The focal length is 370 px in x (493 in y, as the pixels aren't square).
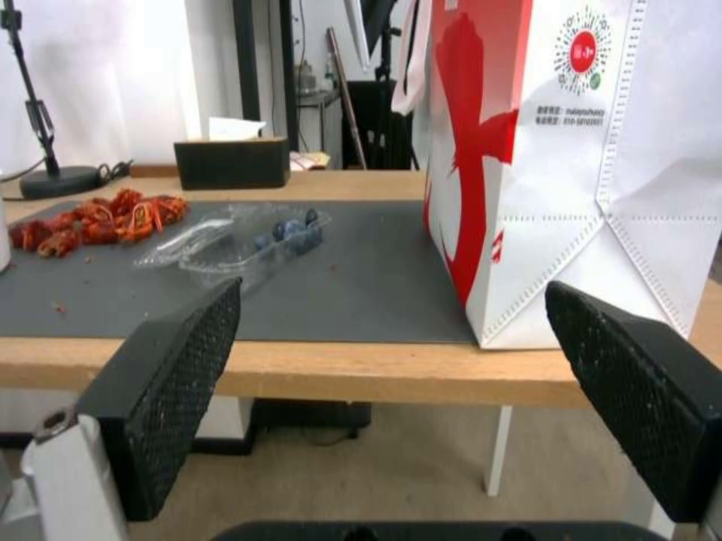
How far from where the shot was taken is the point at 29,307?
1.347ft

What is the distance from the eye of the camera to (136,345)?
0.278 ft

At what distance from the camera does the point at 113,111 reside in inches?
35.90

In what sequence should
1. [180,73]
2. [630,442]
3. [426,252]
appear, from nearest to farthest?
[630,442]
[426,252]
[180,73]

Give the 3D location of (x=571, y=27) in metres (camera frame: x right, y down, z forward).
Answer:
(0.146, -0.132, 0.253)

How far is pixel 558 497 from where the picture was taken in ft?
3.793

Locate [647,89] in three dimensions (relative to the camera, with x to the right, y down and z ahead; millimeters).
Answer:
(210, -105, 268)

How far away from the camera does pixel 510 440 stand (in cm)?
132.3

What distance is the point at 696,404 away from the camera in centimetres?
6.8

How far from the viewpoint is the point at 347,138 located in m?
2.822

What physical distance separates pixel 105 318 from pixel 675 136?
0.540 meters

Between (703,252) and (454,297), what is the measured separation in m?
0.213

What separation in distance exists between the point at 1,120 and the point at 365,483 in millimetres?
1257

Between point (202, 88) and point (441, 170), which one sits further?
point (202, 88)

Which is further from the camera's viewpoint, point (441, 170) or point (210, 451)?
point (210, 451)

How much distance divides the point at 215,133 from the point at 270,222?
33.8 cm

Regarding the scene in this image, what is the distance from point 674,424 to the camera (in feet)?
0.233

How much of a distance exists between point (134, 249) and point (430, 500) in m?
0.986

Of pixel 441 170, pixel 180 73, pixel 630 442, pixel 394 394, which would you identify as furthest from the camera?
pixel 180 73

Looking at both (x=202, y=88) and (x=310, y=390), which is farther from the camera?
(x=202, y=88)

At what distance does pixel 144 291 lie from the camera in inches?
17.06

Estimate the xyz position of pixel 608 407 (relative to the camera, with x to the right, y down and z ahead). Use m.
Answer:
(0.061, 0.024, 0.091)

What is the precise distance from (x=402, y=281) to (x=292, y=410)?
0.995 metres
